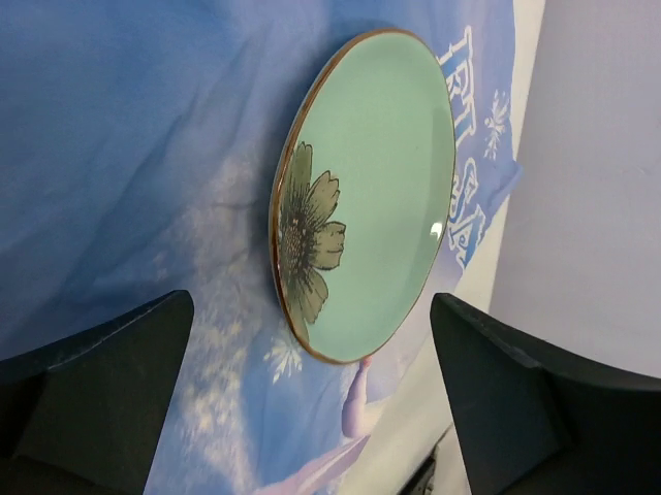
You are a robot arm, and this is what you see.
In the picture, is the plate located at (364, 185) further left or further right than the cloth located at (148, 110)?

right

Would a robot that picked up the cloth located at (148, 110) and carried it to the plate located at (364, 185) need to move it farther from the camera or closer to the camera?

farther

